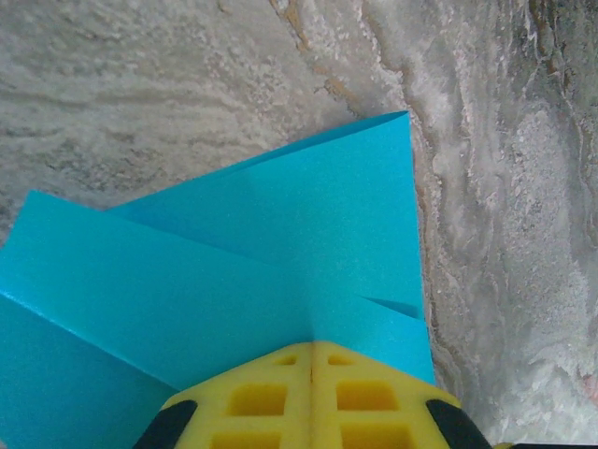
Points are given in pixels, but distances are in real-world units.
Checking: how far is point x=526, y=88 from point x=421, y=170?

Best guess: 2.3 inches.

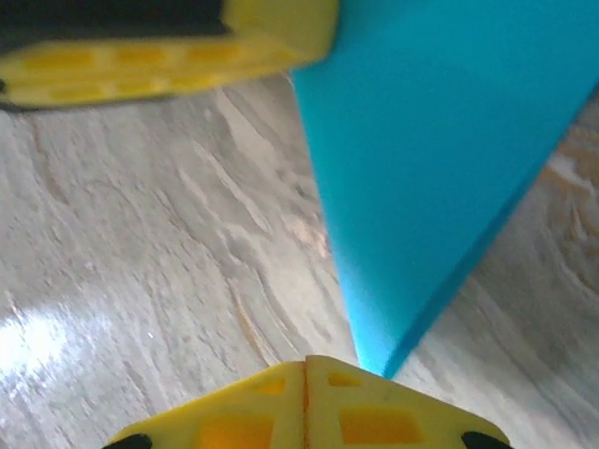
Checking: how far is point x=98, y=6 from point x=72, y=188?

Best guess: 4.7 inches.

